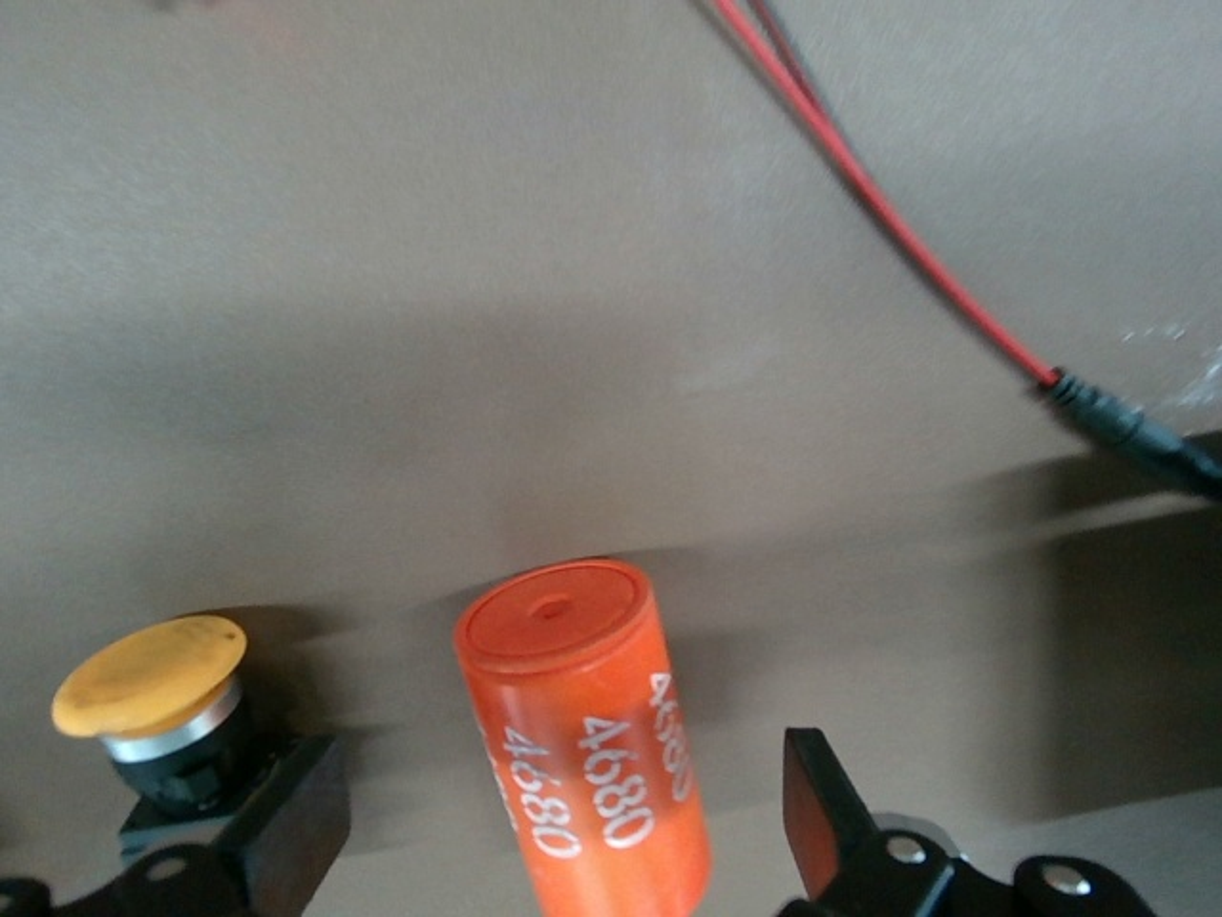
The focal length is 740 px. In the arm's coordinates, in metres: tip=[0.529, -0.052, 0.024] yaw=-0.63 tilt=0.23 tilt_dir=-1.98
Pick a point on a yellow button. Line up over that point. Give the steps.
Yellow button: pixel (163, 698)
Spot straight below the gripper: (571, 746)
Error right in the picture ≈ -0.089 m
Error up in the picture ≈ 0.015 m
Picture right, in the arm's axes = (cos(yaw), sin(yaw)) = (cos(-0.63), sin(-0.63)) = (0.808, -0.589)
Picture up, in the arm's axes = (-sin(yaw), cos(yaw)) = (0.589, 0.808)
Move = error right * picture right + error up * picture up = -0.089 * (0.808, -0.589) + 0.015 * (0.589, 0.808) = (-0.063, 0.065) m
Goal = tip + move = (0.529, -0.052) + (-0.063, 0.065) = (0.466, 0.013) m
Distance to move = sqrt((-0.063)^2 + 0.065^2) = 0.091 m
Lined up before the move (within 0.02 m)? 0.091 >= 0.02, so no
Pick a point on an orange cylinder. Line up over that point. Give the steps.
Orange cylinder: pixel (583, 734)
Spot straight below the gripper: (571, 746)
Error right in the picture ≈ 0.003 m
Error up in the picture ≈ 0.011 m
Picture right, in the arm's axes = (cos(yaw), sin(yaw)) = (cos(-0.63), sin(-0.63)) = (0.808, -0.589)
Picture up, in the arm's axes = (-sin(yaw), cos(yaw)) = (0.589, 0.808)
Move = error right * picture right + error up * picture up = 0.003 * (0.808, -0.589) + 0.011 * (0.589, 0.808) = (0.009, 0.007) m
Goal = tip + move = (0.529, -0.052) + (0.009, 0.007) = (0.538, -0.045) m
Distance to move = sqrt(0.009^2 + 0.007^2) = 0.011 m
Lined up before the move (within 0.02 m)? 0.011 < 0.02, so yes
